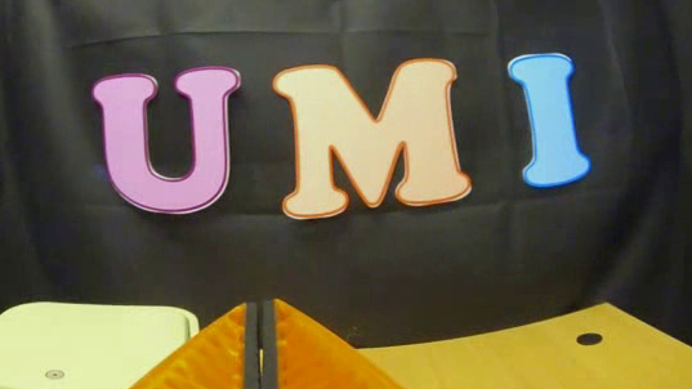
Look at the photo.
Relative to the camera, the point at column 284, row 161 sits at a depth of 28 in.
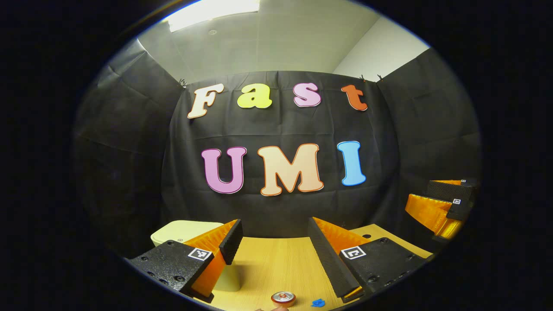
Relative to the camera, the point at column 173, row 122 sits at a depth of 31 in.
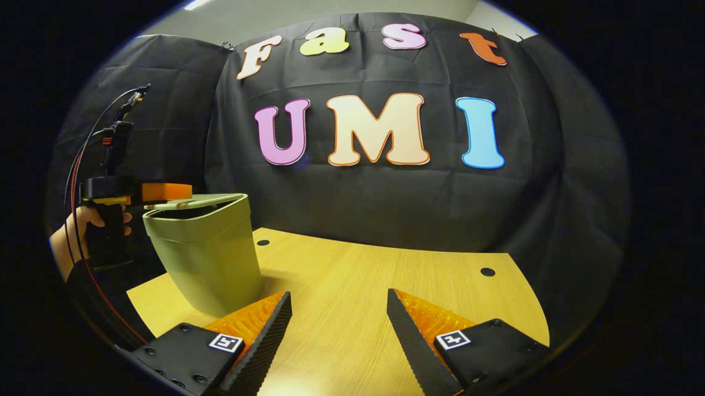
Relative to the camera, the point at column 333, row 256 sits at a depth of 25 in.
